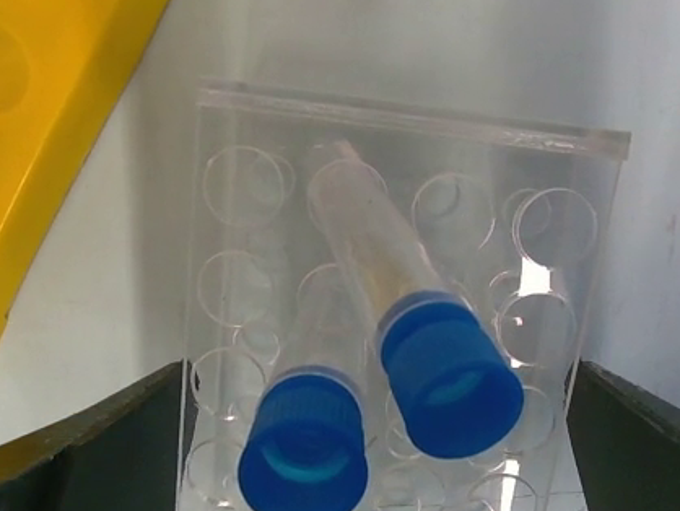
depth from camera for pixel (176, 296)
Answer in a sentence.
I'd say 15.5 centimetres.
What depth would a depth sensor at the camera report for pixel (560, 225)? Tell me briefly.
Roughly 14.2 centimetres from the viewpoint.
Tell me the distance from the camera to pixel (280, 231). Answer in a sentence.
I'd say 14.8 centimetres.
